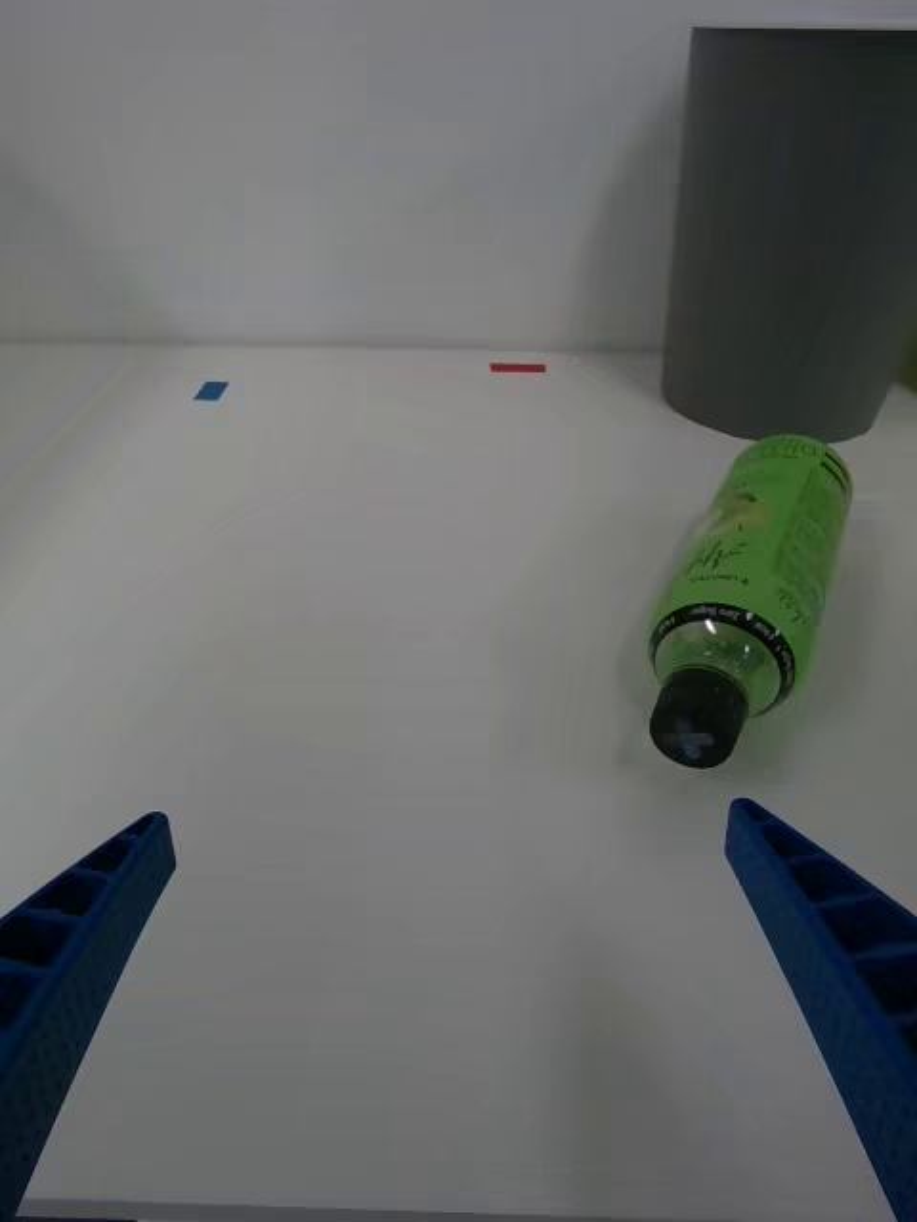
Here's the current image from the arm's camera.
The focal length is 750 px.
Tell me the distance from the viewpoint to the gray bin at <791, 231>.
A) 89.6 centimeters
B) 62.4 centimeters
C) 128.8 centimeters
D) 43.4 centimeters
D

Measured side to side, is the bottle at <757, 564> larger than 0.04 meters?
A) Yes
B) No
A

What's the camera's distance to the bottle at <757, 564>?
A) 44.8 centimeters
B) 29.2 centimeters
B

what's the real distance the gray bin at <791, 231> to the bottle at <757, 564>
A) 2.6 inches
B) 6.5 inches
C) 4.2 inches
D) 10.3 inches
D

